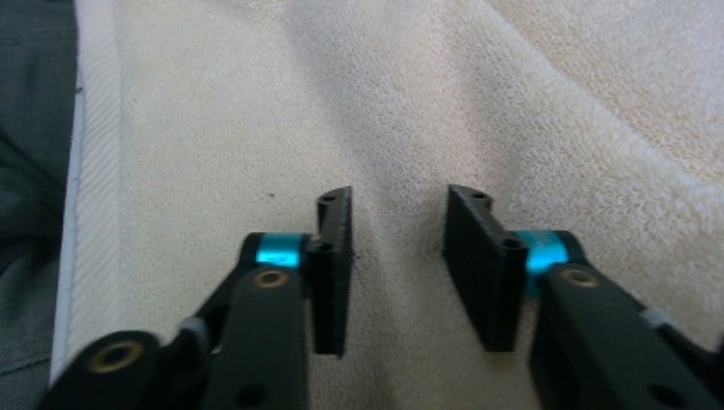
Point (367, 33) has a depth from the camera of 16.8cm.
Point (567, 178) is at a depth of 11.7cm.
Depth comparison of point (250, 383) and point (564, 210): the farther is point (564, 210).
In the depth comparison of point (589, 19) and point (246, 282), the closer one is point (246, 282).
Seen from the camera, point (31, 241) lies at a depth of 20.8cm.
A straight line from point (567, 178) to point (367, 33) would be 10.6cm long.
